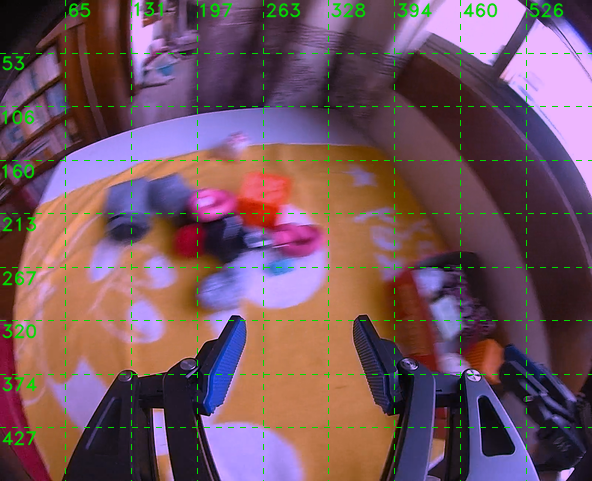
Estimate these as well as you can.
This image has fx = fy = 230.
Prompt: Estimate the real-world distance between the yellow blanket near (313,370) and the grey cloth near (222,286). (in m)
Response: 0.13

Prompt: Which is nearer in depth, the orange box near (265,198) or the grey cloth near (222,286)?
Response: grey cloth

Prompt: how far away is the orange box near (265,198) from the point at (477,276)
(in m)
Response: 0.35

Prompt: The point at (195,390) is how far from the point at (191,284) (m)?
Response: 0.20

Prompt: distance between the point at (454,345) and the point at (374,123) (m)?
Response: 0.48

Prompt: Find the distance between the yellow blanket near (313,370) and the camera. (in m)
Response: 0.22

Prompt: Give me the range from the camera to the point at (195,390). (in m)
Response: 0.06

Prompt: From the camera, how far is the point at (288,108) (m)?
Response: 0.47

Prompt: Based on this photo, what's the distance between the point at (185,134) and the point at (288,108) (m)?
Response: 0.26

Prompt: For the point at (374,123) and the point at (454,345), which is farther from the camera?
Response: point at (374,123)

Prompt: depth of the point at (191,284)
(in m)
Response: 0.24

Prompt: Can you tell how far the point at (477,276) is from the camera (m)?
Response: 0.29

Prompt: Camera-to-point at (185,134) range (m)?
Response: 0.37

